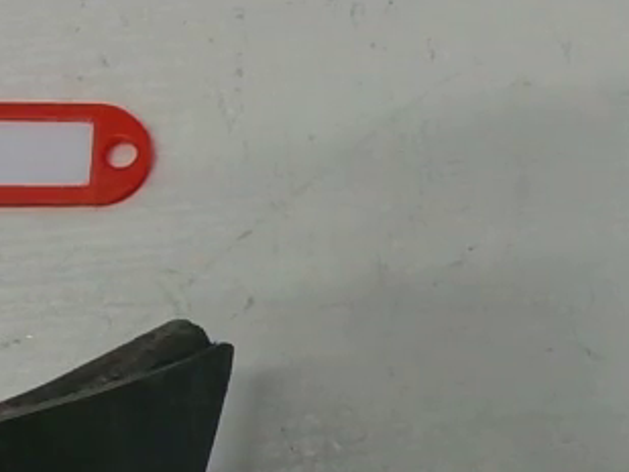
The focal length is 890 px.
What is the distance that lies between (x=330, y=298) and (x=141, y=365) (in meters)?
0.068

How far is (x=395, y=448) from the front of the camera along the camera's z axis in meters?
0.176

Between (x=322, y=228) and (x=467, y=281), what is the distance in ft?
0.108

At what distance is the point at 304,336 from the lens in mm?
185

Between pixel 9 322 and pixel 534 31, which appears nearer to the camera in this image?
pixel 9 322

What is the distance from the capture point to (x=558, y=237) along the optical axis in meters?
0.191

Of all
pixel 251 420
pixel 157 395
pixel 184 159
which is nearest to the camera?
pixel 157 395

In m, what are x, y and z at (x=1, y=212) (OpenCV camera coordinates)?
(-0.063, -0.005, 0.198)

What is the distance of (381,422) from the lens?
178 mm

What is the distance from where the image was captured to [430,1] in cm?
21.3

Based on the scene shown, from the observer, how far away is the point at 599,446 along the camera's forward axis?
0.571 feet

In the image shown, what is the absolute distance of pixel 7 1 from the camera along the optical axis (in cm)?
21.6

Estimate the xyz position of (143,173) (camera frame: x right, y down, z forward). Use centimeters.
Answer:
(-3.5, -1.3, 19.9)

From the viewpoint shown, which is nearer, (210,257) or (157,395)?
(157,395)

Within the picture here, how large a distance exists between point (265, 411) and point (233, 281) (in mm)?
28

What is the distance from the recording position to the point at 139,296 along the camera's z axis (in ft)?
0.623

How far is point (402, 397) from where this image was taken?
0.590 ft

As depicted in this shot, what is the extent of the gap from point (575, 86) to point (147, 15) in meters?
0.101

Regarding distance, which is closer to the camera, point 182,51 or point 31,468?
point 31,468

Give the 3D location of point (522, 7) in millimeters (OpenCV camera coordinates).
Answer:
(51, -56, 212)

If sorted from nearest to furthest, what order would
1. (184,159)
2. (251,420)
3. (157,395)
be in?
(157,395)
(251,420)
(184,159)

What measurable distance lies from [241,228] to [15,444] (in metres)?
0.100

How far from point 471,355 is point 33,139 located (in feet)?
0.340
